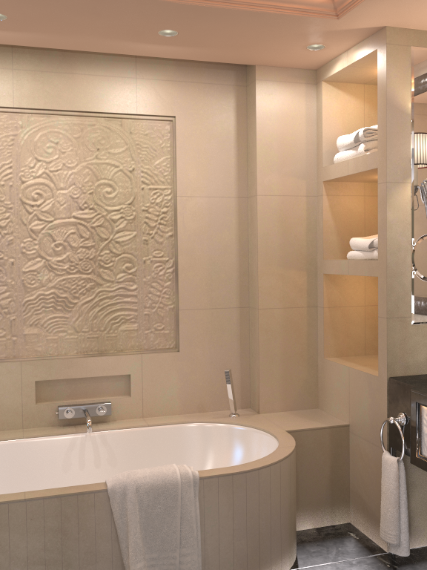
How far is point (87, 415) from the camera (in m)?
3.413
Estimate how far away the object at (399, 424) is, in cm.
300.3
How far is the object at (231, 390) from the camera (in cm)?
367.6
